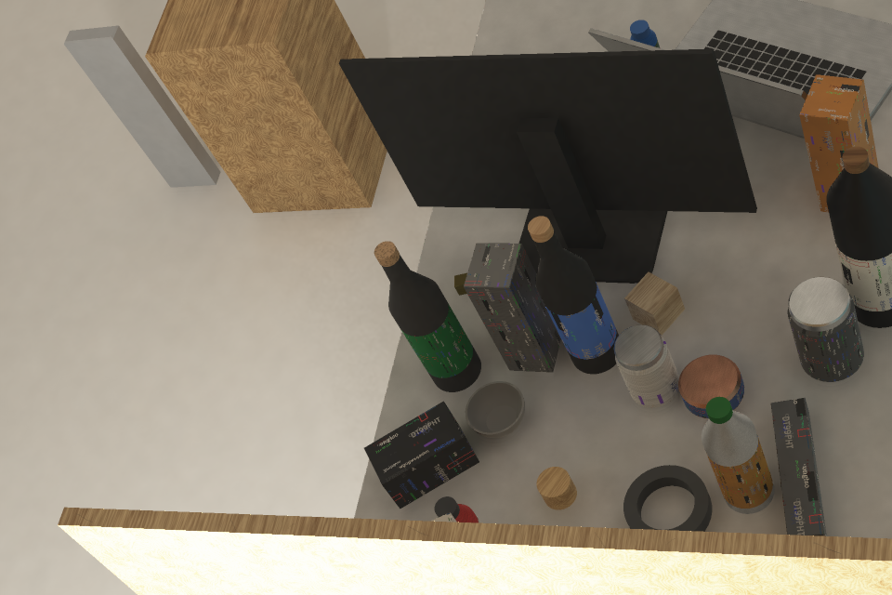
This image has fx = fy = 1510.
**Range to the jar at (647, 366), in m? No need to be exact. Number only.**
2.0

**What's the z-distance of the cylinder at (557, 488) from the camera, in m? No need to be exact. Number only.**
2.0

**camera-to-pixel (713, 2) minus camera-to-pixel (489, 133), in m? No need to be exact. Number only.**
0.3

**Please report the distance between the lens and the monitor at (564, 142). Use m. No need to be exact. Number only.**
2.1

**Please report the distance between the lens and the box at (421, 455). Use m. No need to be exact. Number only.**
2.1

**How far back from the lens is pixel (850, 54), in m? No need to be exact. Number only.**
2.3

